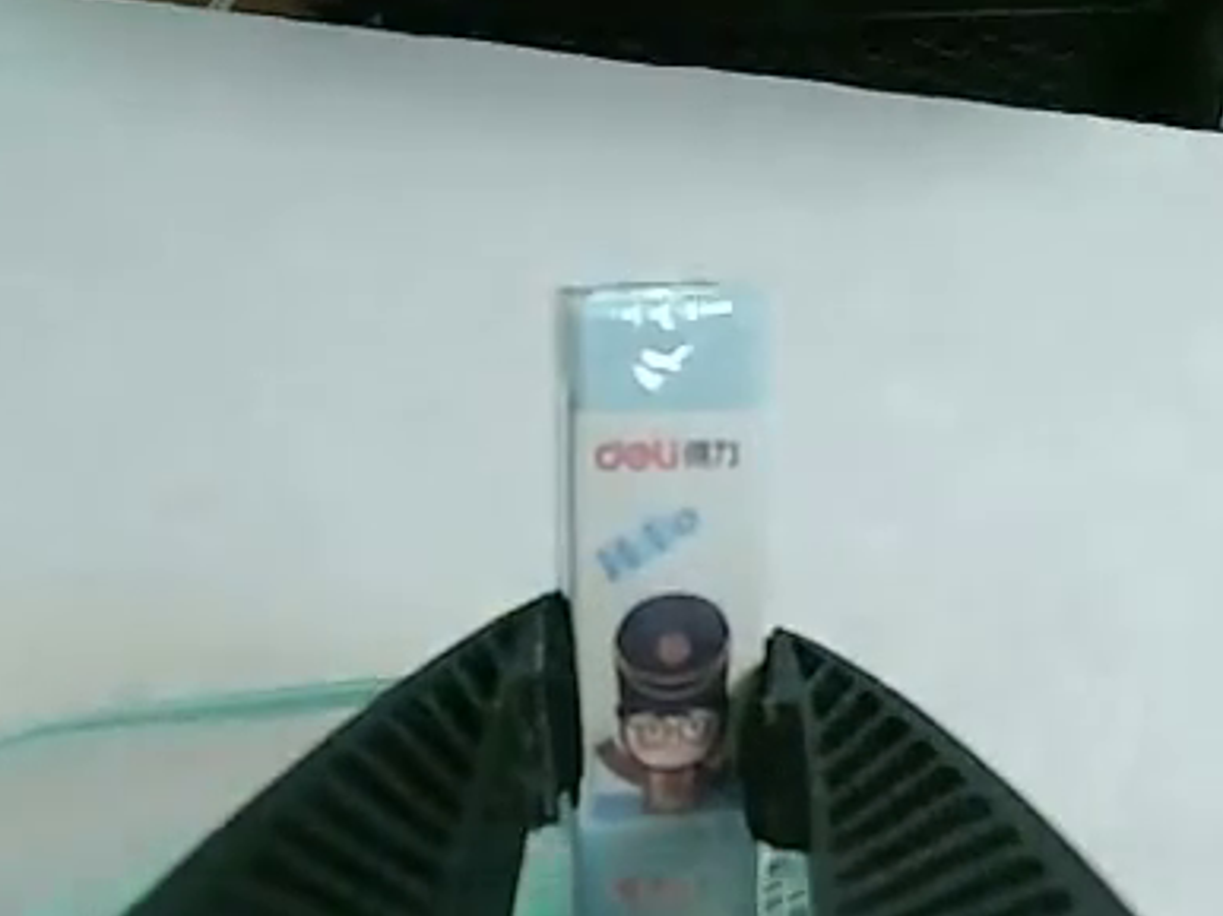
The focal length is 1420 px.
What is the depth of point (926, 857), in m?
0.10
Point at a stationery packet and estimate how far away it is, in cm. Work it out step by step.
Pixel: (660, 486)
Opposite edges: (578, 645), (758, 645)
Size in the image = 758 - 578 = 180 px
Actual size ≈ 1.7 cm
Distance from the camera = focal length · actual size / size in the image = 1420 · 1.7 / 180 = 13.4 cm
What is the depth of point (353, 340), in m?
0.40
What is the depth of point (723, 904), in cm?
13.8
